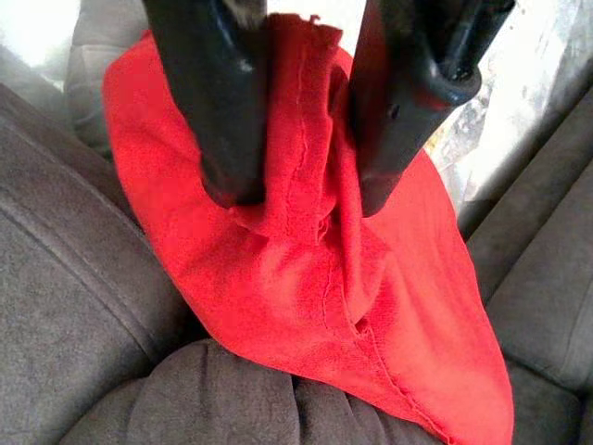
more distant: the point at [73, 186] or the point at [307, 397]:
the point at [73, 186]
